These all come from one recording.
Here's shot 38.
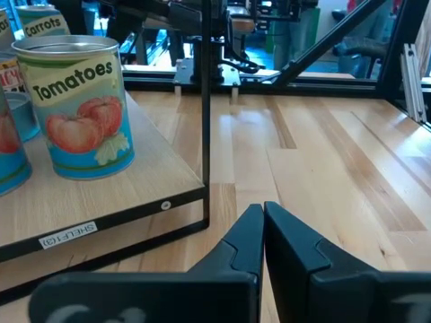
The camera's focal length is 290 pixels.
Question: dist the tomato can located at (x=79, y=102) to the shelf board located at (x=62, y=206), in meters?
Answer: 0.075 m

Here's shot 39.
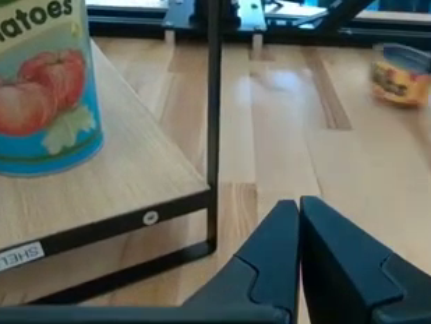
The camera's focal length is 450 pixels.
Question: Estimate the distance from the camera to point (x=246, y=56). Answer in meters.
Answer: 0.521 m

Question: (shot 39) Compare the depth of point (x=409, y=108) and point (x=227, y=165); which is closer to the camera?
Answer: point (x=227, y=165)

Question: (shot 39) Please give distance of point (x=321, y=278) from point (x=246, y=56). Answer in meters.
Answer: 0.463 m

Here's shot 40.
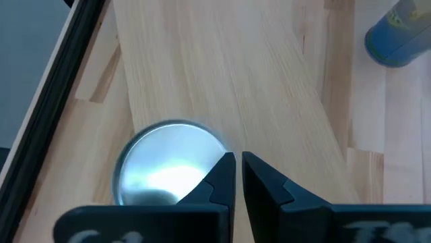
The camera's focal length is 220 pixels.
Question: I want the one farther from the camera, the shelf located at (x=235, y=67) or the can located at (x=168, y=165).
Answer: the shelf

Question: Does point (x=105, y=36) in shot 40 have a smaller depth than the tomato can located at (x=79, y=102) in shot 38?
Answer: no

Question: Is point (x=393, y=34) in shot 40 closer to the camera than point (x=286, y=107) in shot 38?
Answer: yes

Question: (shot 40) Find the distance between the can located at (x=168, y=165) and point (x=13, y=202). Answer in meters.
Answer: 0.240 m

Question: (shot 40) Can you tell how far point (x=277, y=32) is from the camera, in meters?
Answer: 0.248 m

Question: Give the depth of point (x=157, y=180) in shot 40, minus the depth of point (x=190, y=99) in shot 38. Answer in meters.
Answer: -0.407 m

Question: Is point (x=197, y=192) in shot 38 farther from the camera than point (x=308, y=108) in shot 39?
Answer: no

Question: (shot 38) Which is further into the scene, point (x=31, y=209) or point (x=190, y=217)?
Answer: point (x=190, y=217)

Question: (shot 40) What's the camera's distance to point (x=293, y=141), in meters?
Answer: 0.218 m

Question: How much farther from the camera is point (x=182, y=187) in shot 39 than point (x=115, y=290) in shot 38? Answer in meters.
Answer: 0.205 m

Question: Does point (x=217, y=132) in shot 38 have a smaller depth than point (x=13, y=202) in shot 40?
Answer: no

